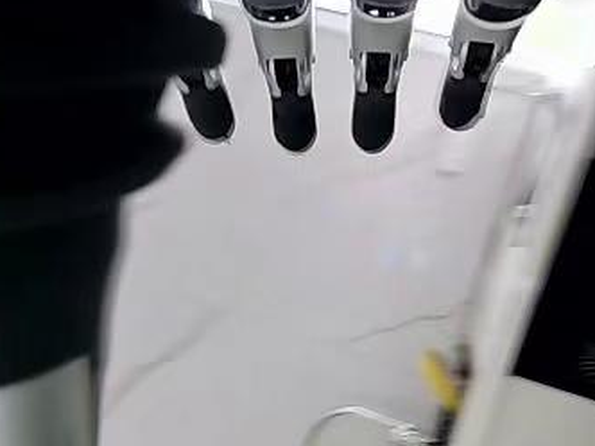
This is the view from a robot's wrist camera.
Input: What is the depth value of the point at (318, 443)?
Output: 159.0 cm
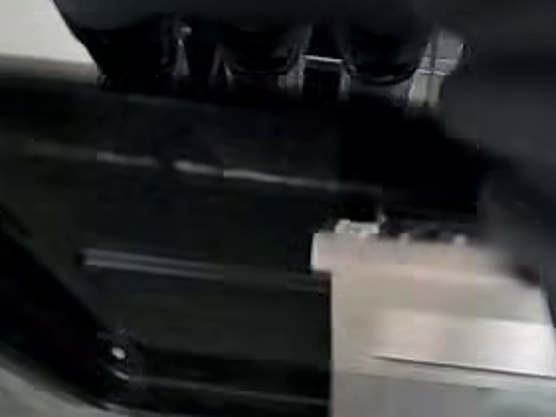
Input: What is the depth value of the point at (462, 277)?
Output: 12.2 cm
